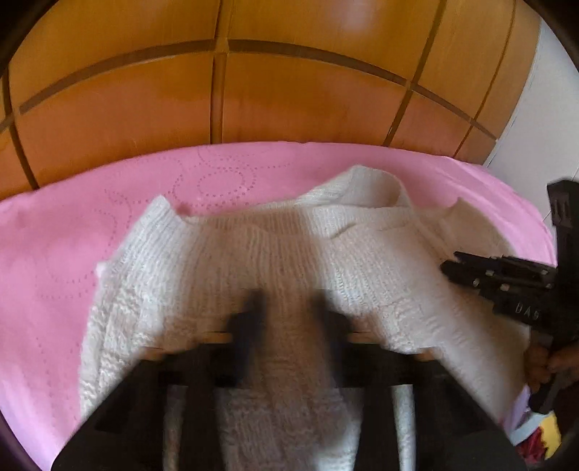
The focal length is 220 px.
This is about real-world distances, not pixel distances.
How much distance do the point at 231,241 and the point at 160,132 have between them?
212mm

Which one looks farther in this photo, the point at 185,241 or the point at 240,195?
the point at 240,195

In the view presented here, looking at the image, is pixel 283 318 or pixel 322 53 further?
pixel 322 53

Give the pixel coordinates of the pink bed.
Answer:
(91,236)

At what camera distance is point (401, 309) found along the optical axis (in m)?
0.131

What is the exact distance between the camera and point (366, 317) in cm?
12.6

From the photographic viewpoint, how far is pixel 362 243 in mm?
171

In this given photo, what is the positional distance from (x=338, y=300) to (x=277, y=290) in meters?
0.039

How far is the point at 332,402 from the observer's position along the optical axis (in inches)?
3.44

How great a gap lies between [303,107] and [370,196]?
18.9 cm

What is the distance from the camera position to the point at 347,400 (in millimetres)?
87

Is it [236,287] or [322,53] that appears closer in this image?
[236,287]

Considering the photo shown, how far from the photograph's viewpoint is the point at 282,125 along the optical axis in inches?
12.32

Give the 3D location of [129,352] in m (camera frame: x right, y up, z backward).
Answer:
(-0.091, -0.063, -0.087)

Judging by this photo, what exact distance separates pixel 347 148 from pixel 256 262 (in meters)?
0.305

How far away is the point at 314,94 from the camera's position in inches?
11.30

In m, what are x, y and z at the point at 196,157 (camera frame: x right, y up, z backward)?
(-0.122, 0.104, -0.253)

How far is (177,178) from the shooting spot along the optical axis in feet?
0.719
